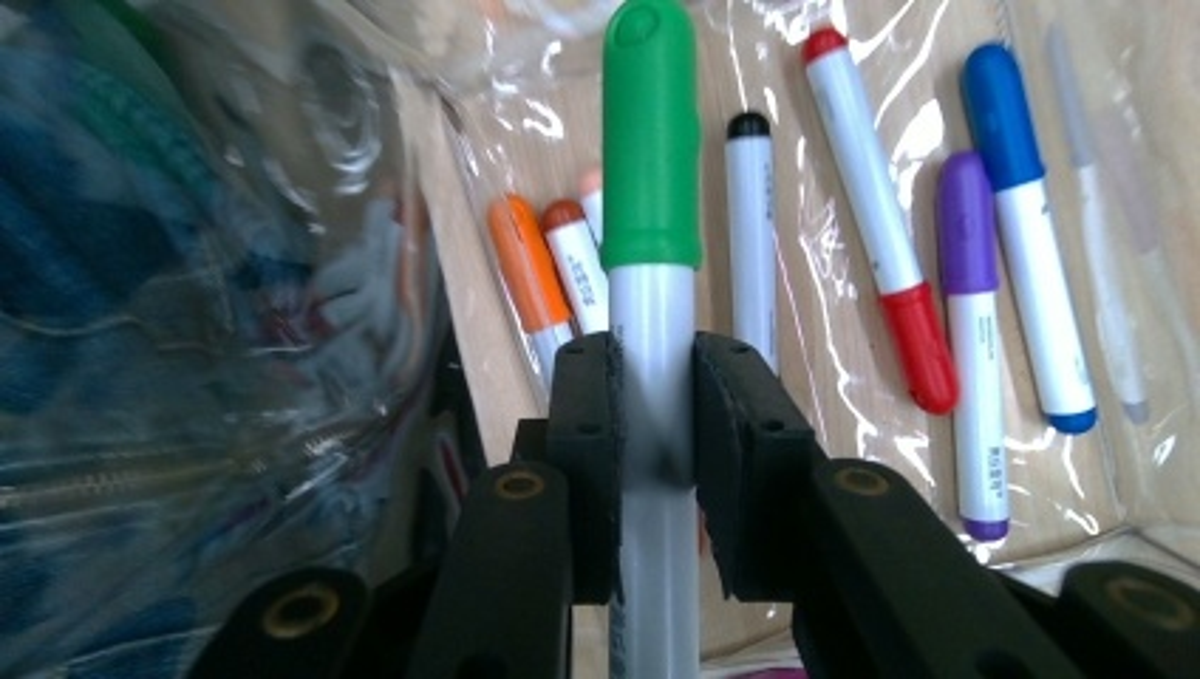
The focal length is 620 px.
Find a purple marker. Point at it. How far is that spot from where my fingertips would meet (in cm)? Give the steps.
Where the fingertips would meet: at (647, 375), depth: about 11.2 cm
Purple marker: at (963, 190), depth: about 20.1 cm
Ahead = object depth - fingertip depth = 20.1 - 11.2 = 8.9 cm
Right of the fingertips: about 11.1 cm
Down from the fingertips: about -5.6 cm
Total distance = sqrt(ahead^2 + right^2 + down^2) = sqrt(8.9^2 + 11.1^2 + (-5.6)^2) = 15.3 cm
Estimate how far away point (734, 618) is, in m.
0.24
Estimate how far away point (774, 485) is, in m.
0.08
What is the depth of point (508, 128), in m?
0.22
